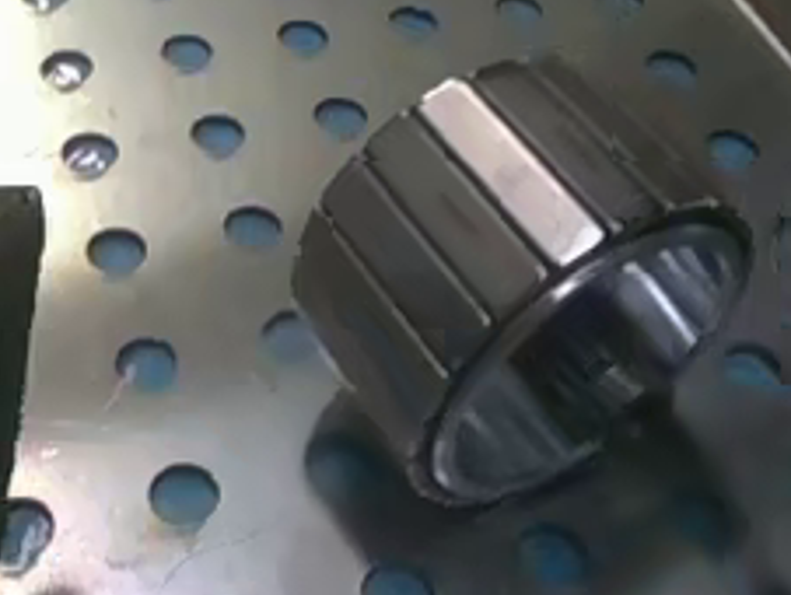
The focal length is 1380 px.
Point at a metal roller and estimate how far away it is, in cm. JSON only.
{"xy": [512, 278], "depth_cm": 10.8}
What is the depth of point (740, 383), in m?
0.138
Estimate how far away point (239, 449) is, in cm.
12.8
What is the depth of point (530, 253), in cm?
10.8
